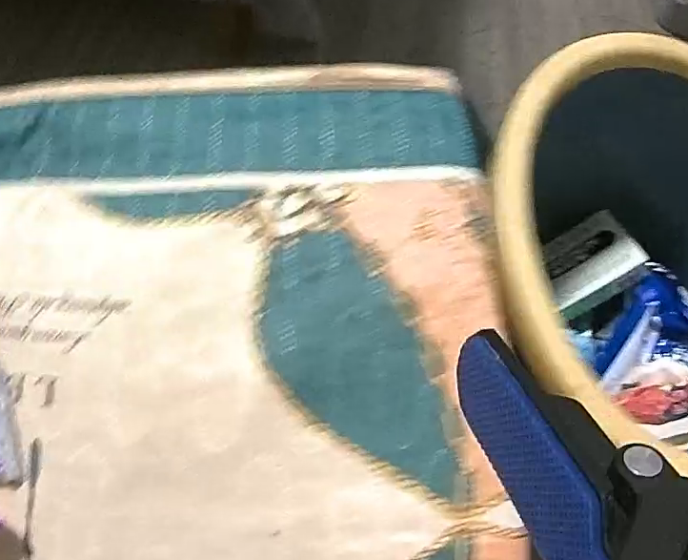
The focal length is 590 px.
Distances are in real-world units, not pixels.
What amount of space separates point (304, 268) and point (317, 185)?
0.044 metres

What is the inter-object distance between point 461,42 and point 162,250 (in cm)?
51.1

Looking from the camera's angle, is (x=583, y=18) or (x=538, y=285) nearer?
(x=538, y=285)

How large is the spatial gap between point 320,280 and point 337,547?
119mm

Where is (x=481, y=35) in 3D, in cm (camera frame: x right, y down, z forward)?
(17.6, -28.3, 65.1)

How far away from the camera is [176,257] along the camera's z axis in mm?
266

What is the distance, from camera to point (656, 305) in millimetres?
402

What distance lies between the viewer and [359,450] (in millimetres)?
241

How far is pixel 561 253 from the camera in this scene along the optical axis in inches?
17.41

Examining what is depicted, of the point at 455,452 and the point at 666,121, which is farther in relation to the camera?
the point at 666,121

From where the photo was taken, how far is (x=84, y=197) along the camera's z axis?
274 millimetres

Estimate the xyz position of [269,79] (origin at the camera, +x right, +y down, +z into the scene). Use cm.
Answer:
(-3.9, -10.9, 30.4)

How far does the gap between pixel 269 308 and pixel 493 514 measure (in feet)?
0.446

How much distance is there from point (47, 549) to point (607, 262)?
1.307 feet

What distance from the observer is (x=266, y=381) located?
24.9cm

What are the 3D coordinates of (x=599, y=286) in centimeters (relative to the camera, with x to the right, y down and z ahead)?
(19.0, 1.1, 40.6)

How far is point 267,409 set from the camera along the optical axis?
0.245m

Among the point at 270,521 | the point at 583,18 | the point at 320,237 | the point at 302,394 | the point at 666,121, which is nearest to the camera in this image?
the point at 270,521

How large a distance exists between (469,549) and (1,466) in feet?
0.669

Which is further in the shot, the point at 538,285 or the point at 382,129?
the point at 382,129

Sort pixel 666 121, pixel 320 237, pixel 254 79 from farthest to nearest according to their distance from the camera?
pixel 666 121 > pixel 254 79 > pixel 320 237

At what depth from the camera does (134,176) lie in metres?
0.280

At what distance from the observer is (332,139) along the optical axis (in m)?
0.293
